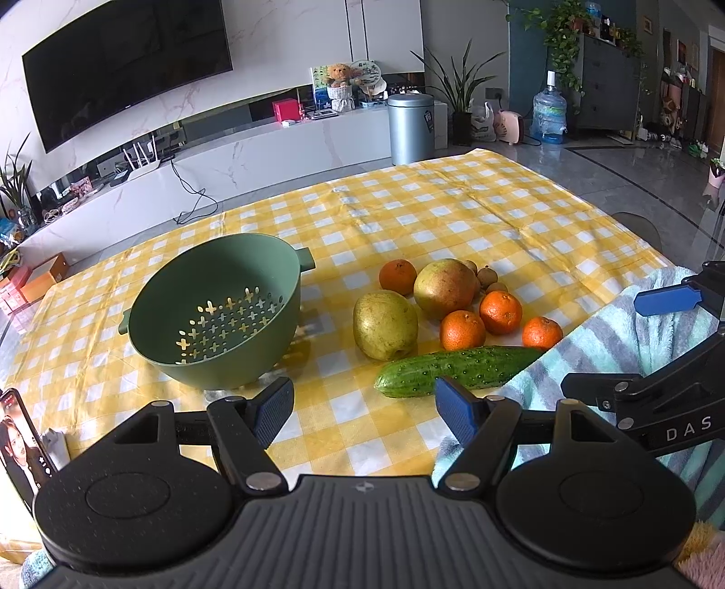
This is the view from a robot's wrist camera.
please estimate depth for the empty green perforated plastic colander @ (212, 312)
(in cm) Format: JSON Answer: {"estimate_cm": 40.9}
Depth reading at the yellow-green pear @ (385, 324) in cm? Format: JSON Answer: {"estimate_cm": 30.1}
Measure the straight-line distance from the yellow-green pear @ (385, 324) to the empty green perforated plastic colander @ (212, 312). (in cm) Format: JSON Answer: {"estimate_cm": 24.1}
